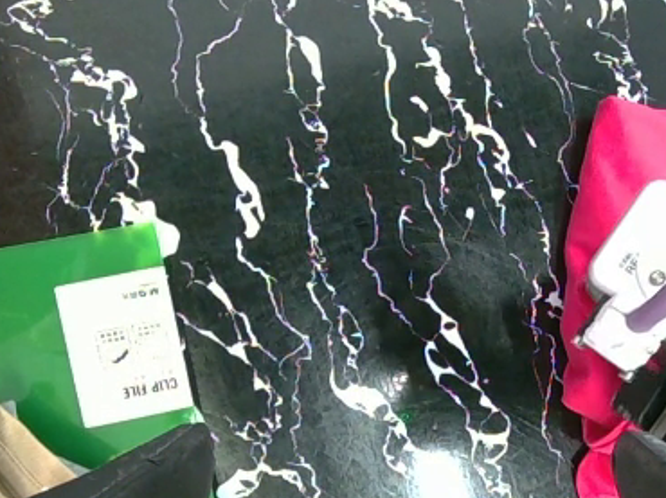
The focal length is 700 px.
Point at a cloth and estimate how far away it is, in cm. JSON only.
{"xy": [641, 146], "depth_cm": 39.7}
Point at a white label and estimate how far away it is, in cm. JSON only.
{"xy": [125, 353], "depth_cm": 34.1}
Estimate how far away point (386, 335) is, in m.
0.387
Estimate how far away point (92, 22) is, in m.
0.355
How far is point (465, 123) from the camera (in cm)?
40.3
